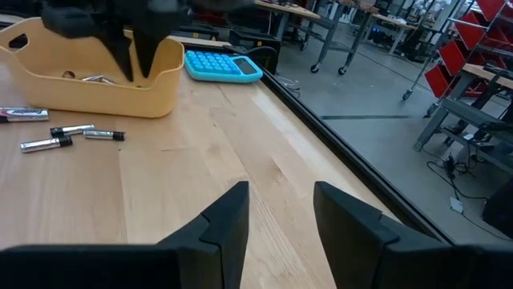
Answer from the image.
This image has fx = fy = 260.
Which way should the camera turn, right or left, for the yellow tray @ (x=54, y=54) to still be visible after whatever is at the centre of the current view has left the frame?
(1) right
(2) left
(2)
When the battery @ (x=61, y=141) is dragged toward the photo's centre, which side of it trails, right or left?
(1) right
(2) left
(2)
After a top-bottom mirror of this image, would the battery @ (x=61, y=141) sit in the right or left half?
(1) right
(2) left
(2)
